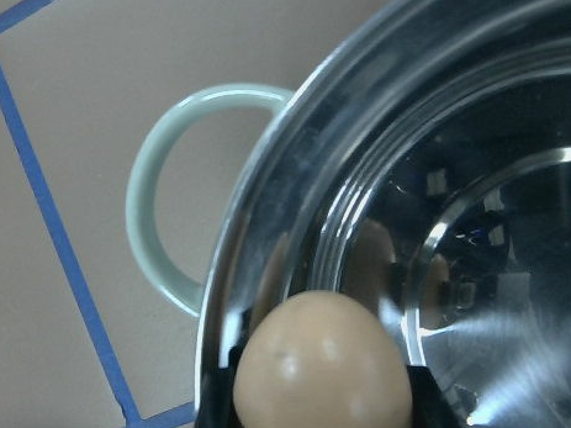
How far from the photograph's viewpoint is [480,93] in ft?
0.596

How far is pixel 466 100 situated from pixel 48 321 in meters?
0.251

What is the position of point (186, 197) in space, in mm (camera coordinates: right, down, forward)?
(-51, -8, 292)

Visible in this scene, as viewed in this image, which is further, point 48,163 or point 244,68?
point 48,163

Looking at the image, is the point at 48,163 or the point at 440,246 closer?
the point at 440,246

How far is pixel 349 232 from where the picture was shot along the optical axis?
0.194m

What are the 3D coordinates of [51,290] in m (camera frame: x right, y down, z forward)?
(-0.130, 0.042, 0.315)

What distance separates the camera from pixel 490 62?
0.549 feet

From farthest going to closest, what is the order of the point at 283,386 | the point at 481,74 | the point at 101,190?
the point at 101,190, the point at 481,74, the point at 283,386

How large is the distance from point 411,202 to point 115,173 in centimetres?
16.4

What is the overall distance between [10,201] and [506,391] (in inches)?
10.56

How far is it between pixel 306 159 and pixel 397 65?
0.116 feet

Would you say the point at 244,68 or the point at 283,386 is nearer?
the point at 283,386

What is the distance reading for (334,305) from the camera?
5.41 inches

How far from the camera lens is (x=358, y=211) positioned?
19.2cm

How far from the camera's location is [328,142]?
0.524 feet

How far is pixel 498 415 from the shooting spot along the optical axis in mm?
227

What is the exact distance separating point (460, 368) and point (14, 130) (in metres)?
0.260

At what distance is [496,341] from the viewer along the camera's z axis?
22.6 cm

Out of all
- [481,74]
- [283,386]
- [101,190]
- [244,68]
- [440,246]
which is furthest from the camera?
[101,190]

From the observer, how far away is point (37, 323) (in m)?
0.318

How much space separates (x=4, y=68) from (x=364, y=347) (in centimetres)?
27.7

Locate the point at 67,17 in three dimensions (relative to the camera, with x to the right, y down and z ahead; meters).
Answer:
(-0.118, -0.106, 0.303)
